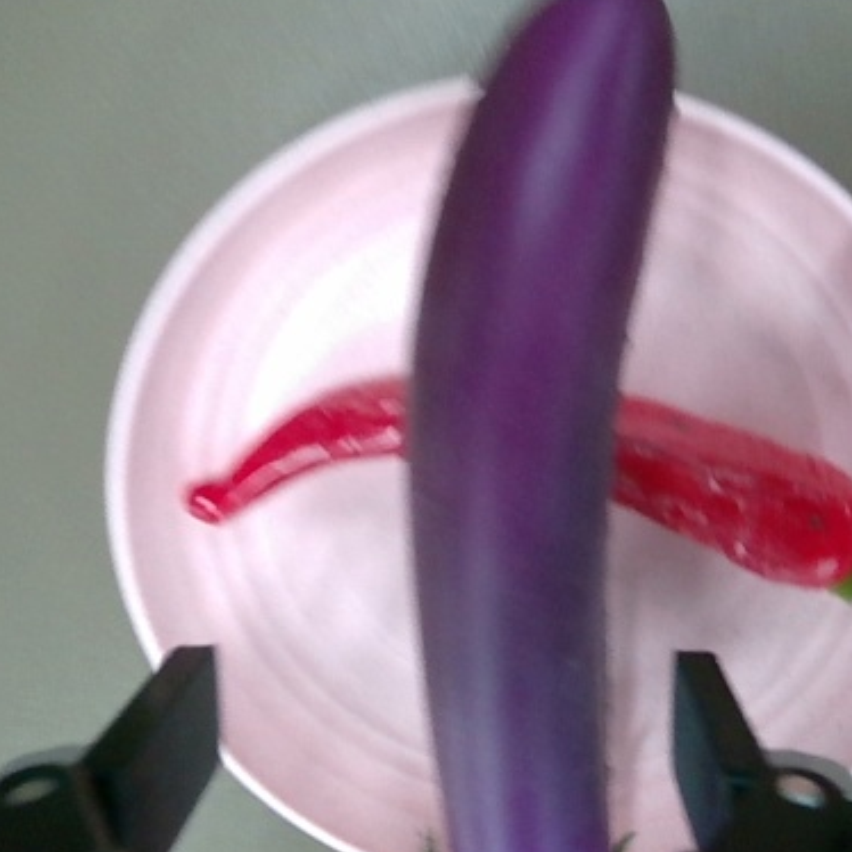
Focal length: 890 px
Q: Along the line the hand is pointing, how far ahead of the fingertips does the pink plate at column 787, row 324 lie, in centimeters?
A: 4.8 centimeters
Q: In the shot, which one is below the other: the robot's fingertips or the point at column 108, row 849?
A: The point at column 108, row 849
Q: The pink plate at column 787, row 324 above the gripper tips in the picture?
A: Yes
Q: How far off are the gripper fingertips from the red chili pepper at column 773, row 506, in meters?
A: 0.077 meters
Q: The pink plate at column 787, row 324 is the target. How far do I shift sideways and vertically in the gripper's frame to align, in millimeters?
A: 76 millimeters to the right, 63 millimeters up
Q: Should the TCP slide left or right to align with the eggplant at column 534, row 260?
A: Right
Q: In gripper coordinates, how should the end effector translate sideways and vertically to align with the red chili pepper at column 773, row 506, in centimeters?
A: 6.8 centimeters to the right, 2.6 centimeters up
